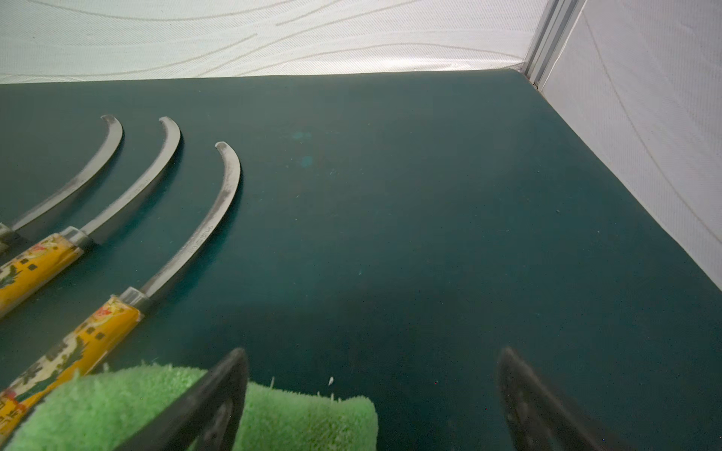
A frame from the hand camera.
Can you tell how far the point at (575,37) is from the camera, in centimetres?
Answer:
33.8cm
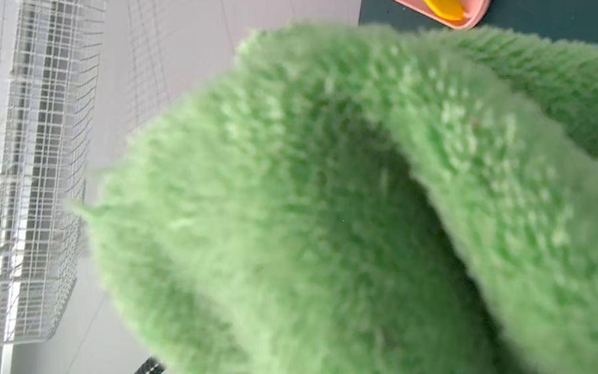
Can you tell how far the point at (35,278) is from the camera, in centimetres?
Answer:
70.7cm
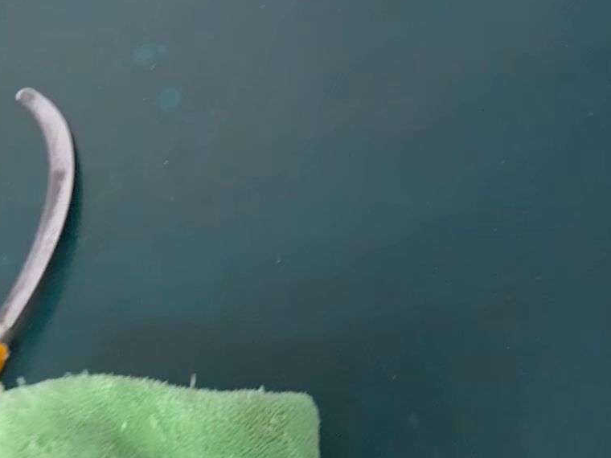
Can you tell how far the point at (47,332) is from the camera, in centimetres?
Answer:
26.5cm
